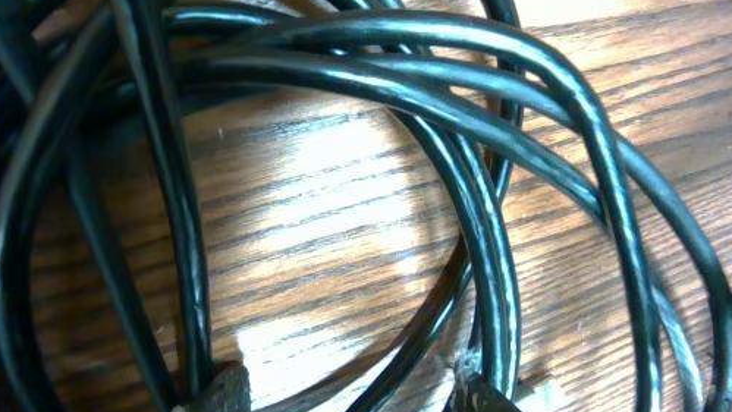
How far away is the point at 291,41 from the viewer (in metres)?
0.07

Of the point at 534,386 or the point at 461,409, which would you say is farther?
the point at 534,386

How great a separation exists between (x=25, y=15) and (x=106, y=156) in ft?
0.07

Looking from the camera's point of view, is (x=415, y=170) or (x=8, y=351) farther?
(x=415, y=170)

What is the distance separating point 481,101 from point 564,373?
0.262 ft

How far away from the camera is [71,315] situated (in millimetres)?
79

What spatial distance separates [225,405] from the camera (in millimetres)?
77

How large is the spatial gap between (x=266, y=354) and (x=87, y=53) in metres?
0.06

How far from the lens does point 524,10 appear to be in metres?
0.10

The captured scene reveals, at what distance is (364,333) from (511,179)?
0.05m

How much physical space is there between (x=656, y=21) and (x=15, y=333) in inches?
5.44

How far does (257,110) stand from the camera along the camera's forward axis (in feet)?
0.27

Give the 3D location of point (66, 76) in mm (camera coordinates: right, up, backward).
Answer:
(-40, 17, -64)

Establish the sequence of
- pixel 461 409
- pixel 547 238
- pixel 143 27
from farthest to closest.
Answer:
pixel 547 238 > pixel 461 409 > pixel 143 27

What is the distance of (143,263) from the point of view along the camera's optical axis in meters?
0.08

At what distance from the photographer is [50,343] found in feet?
0.26

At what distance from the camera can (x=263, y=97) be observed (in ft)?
0.27

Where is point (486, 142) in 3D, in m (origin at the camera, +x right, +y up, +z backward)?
(0.020, 0.010, -0.080)

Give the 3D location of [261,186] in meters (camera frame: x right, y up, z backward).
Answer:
(-0.019, 0.003, -0.085)

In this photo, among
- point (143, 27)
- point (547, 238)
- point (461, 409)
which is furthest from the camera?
point (547, 238)

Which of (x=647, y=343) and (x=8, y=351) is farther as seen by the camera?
(x=647, y=343)

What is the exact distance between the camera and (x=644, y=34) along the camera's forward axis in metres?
0.11
